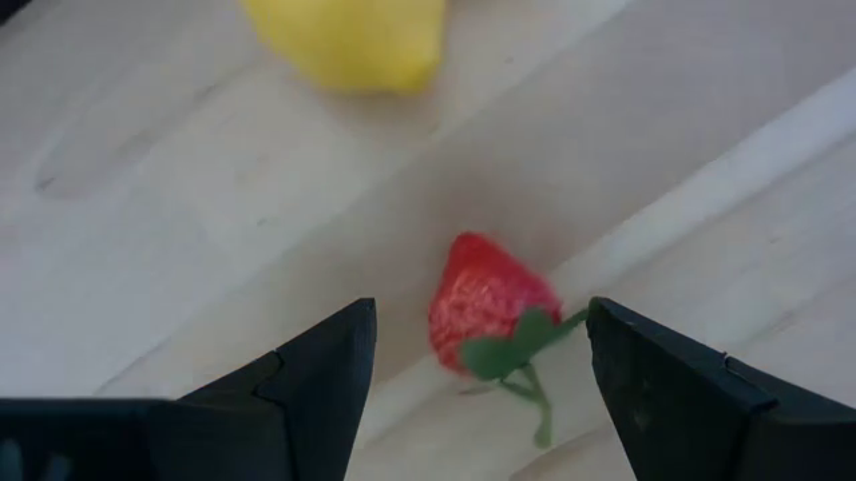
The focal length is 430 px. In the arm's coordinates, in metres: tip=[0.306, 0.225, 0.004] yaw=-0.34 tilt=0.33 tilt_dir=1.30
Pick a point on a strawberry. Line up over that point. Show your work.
Strawberry: at (484, 310)
Going straight down, the gripper lands at: (471, 320)
Gap right in the image ≈ 0.001 m
Gap up in the image ≈ 0.005 m
Image right, in the arm's axes = (cos(yaw), sin(yaw)) = (cos(-0.34), sin(-0.34)) = (0.943, -0.333)
Image up, in the arm's axes = (-sin(yaw), cos(yaw)) = (0.333, 0.943)
Move = gap right × image right + gap up × image up = 0.001 × (0.943, -0.333) + 0.005 × (0.333, 0.943) = (0.003, 0.004) m
New position = tip + move = (0.306, 0.225) + (0.003, 0.004) = (0.309, 0.229) m
Length of the move = √(0.003² + 0.004²) = 0.005 m
Lined up already (within 0.02 m)? 0.005 < 0.02, so yes
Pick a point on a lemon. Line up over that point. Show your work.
Lemon: at (351, 39)
Going straight down, the gripper lands at: (471, 320)
Gap right in the image ≈ -0.026 m
Gap up in the image ≈ 0.062 m
Image right, in the arm's axes = (cos(yaw), sin(yaw)) = (cos(-0.34), sin(-0.34)) = (0.943, -0.333)
Image up, in the arm's axes = (-sin(yaw), cos(yaw)) = (0.333, 0.943)
Move = gap right × image right + gap up × image up = -0.026 × (0.943, -0.333) + 0.062 × (0.333, 0.943) = (-0.004, 0.067) m
New position = tip + move = (0.306, 0.225) + (-0.004, 0.067) = (0.302, 0.292) m
Length of the move = √((-0.004)² + 0.067²) = 0.067 m
Lined up already (within 0.02 m)? 0.067 ≥ 0.02, so no
